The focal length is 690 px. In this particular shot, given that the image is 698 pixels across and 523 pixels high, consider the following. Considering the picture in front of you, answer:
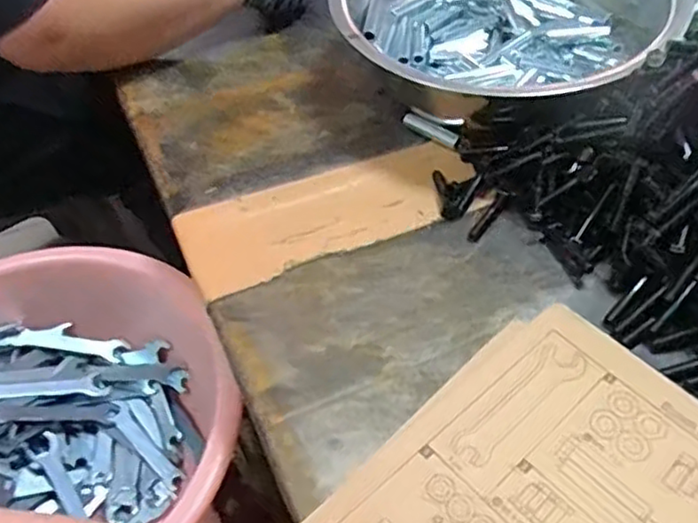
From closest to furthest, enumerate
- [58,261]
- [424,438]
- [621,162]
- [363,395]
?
[424,438]
[363,395]
[621,162]
[58,261]

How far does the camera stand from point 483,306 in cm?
54.2

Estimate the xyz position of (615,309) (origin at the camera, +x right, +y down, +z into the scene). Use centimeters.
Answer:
(20.8, 3.8, 53.2)

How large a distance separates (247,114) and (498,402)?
0.425m

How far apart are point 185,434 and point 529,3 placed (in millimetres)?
595

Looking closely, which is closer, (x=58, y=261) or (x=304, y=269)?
(x=304, y=269)

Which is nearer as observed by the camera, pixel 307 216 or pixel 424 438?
pixel 424 438

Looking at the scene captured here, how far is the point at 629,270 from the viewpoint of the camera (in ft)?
1.792

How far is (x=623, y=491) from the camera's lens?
0.415 metres

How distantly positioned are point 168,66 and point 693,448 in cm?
66.3

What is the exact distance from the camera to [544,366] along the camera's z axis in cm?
47.4

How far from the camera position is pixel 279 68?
808mm

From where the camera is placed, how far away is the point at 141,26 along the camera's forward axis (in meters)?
0.774

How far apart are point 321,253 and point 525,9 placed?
400 millimetres

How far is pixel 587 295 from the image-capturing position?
546 millimetres

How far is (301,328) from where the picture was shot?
529 millimetres

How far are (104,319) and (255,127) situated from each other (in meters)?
0.256

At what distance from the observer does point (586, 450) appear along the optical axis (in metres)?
0.433

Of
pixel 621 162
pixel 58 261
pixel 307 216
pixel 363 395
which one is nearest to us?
pixel 363 395

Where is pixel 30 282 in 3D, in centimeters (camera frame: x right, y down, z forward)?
(-31.9, 2.0, 69.8)

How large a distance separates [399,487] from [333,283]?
19.3cm

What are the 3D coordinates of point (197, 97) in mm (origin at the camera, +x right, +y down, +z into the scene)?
(-168, -183, 757)
